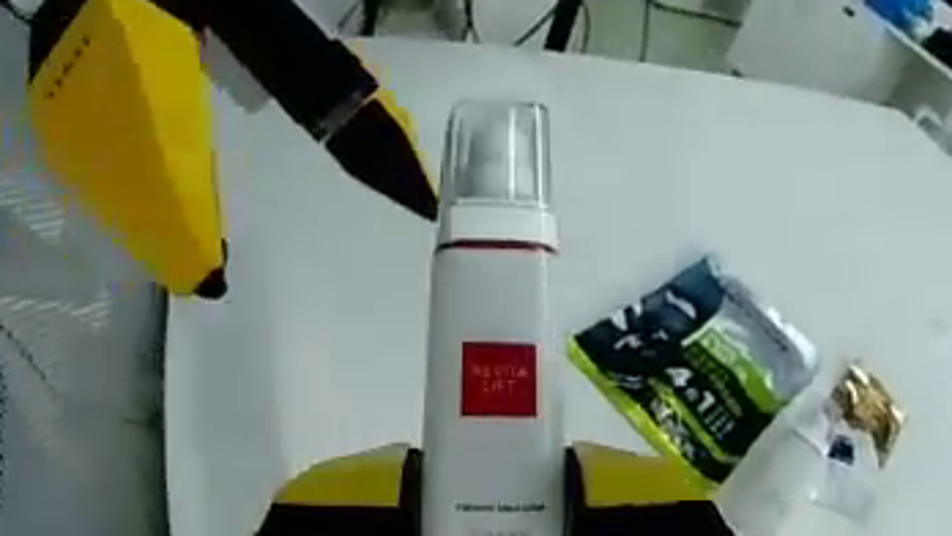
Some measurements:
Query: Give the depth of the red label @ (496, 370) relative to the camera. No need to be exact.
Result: Maybe 4 in.
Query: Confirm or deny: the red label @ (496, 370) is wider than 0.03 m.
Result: no
